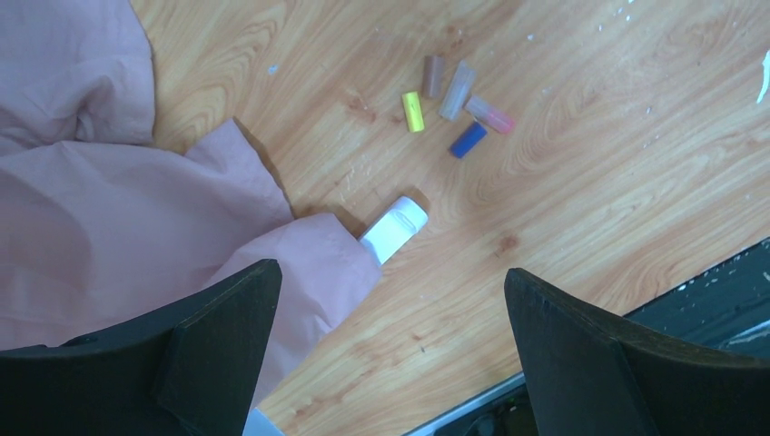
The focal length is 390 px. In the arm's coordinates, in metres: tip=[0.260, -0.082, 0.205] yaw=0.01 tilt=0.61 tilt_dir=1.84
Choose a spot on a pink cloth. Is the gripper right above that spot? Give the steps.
Pink cloth: at (109, 219)
Going straight down, the gripper lands at: (433, 181)
Error right in the image: about -0.275 m
Error up in the image: about -0.037 m
Image right, in the arm's axes = (cos(yaw), sin(yaw)) = (cos(0.01), sin(0.01)) = (1.000, 0.010)
Image up, in the arm's axes = (-sin(yaw), cos(yaw)) = (-0.010, 1.000)
Move = error right * image right + error up * image up = -0.275 * (1.000, 0.010) + (-0.037) * (-0.010, 1.000) = (-0.275, -0.040) m
Target = tip + move = (0.260, -0.082) + (-0.275, -0.040) = (-0.015, -0.122) m
Distance to move = sqrt((-0.275)^2 + (-0.040)^2) = 0.278 m
Lined up (within 0.02 m)? 0.278 >= 0.02, so no
